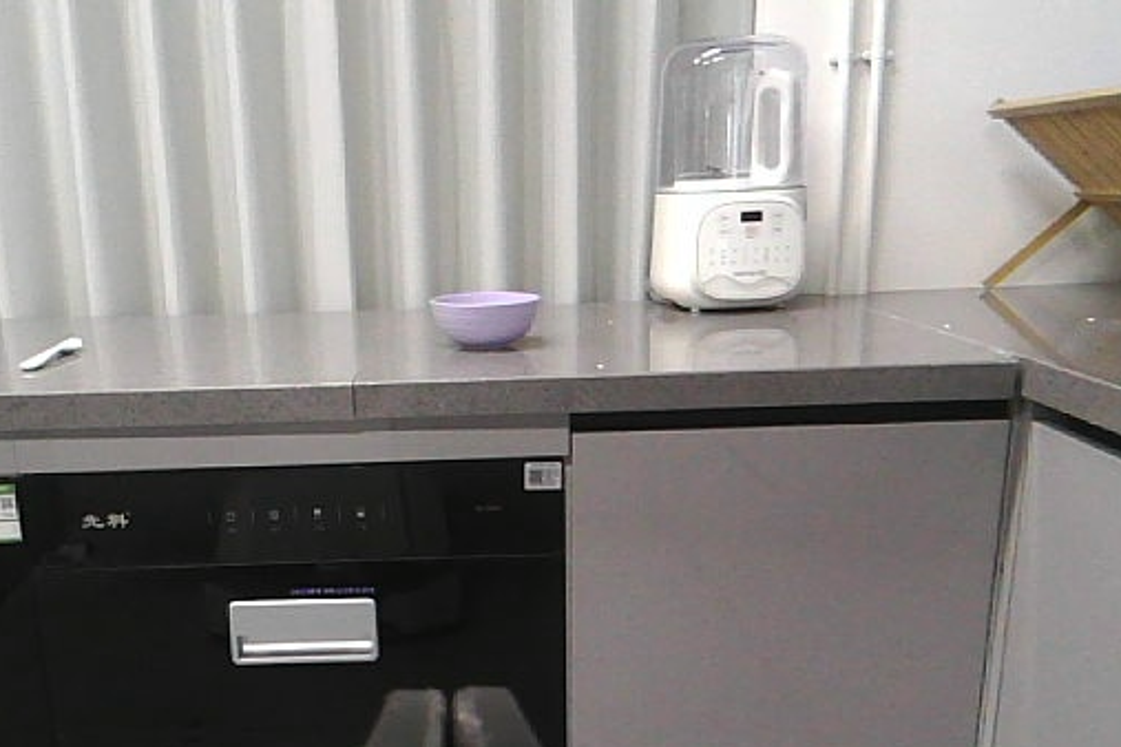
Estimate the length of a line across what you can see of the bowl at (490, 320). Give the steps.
Actual size: about 11.5 cm
Endpoints: (434, 320), (531, 320)
Size in pixels = 531 - 434 = 97 px
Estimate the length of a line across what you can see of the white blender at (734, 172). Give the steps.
Actual size: about 21.7 cm
Endpoints: (660, 171), (802, 173)
Size in pixels = sqrt((802 - 660)^2 + (173 - 171)^2) = 142 px
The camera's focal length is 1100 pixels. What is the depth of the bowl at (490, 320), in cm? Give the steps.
Distance = focal length * actual size / size in pixels = 1100 * 11.5 / 97 = 130.4 cm
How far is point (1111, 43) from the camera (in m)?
1.618
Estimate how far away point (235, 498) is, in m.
1.189
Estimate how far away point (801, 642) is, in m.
1.232
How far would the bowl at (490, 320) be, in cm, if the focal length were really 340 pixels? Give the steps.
Distance = focal length * actual size / size in pixels = 340 * 11.5 / 97 = 40.3 cm
